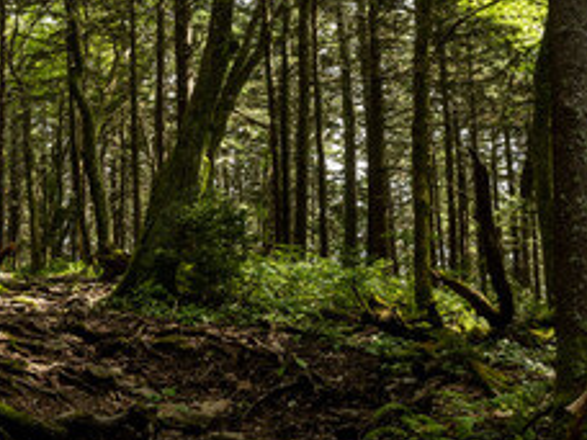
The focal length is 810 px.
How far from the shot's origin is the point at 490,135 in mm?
34094

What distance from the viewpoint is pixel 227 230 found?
12.7 meters

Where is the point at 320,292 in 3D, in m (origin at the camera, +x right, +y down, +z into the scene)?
(0.40, 1.22, 13.96)

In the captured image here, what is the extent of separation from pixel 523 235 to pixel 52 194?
16891 mm

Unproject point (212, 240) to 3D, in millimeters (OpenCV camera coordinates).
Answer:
(-1296, 321, 12617)

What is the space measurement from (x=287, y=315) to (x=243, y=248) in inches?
64.9

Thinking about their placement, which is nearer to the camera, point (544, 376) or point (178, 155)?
point (544, 376)

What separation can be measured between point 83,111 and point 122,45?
2.83m

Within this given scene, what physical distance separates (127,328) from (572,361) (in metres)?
6.64

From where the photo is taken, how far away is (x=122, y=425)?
304 inches

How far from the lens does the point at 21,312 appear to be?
39.4 ft

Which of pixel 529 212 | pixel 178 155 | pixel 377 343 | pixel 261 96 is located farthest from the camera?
pixel 261 96

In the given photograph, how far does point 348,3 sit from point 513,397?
1904cm

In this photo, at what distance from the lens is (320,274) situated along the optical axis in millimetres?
15448

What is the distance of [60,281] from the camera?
671 inches

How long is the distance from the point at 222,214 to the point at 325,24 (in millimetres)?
14269

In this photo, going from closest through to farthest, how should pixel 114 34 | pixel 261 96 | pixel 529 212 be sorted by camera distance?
pixel 529 212
pixel 114 34
pixel 261 96

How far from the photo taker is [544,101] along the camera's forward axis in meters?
9.58

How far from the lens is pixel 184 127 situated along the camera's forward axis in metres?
13.6

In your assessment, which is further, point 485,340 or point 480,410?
point 485,340

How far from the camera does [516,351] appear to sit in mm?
10073

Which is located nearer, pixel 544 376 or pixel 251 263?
pixel 544 376

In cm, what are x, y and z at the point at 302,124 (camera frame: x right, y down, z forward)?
(12, -216, 1891)
